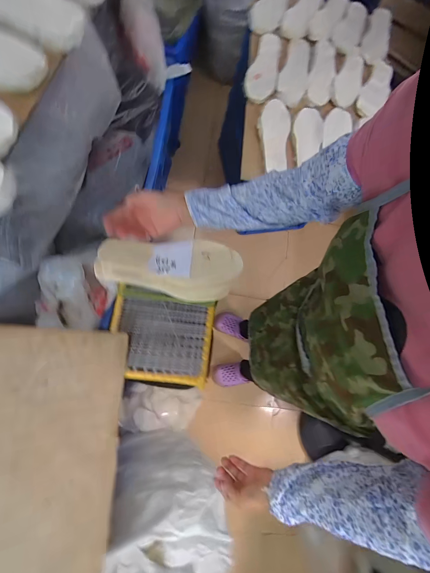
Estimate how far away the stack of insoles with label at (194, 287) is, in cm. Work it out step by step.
Edges: (93, 271), (242, 271)
Actual size ~ 33.6 cm
Size in pixels = 242 - 93 = 149 px
Focal length ~ 260 px
Depth = focal length * actual size / size in pixels = 260 * 33.6 / 149 = 58.6 cm
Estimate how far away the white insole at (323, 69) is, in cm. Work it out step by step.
Edges: (328, 41), (314, 105)
Actual size ~ 22.2 cm
Size in pixels = sqrt((328 - 314)**2 + (105 - 41)**2) = 66 px
Depth = focal length * actual size / size in pixels = 260 * 22.2 / 66 = 87.5 cm
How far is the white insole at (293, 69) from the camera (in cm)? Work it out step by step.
Edges: (298, 39), (290, 108)
Actual size ~ 22.8 cm
Size in pixels = sqrt((298 - 290)**2 + (108 - 39)**2) = 69 px
Depth = focal length * actual size / size in pixels = 260 * 22.8 / 69 = 85.9 cm
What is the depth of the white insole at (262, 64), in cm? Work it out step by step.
Edges: (273, 34), (254, 102)
Actual size ~ 23.0 cm
Size in pixels = sqrt((273 - 254)**2 + (102 - 34)**2) = 71 px
Depth = focal length * actual size / size in pixels = 260 * 23.0 / 71 = 84.2 cm
